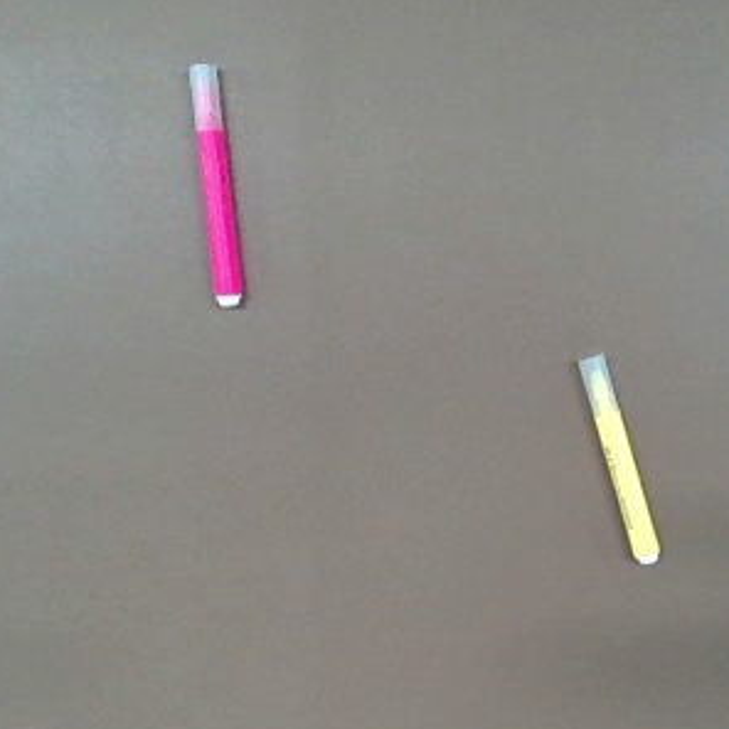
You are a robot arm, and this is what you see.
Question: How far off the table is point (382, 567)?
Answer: Approx. 0.0 centimeters.

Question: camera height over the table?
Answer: Approx. 57.7 centimeters.

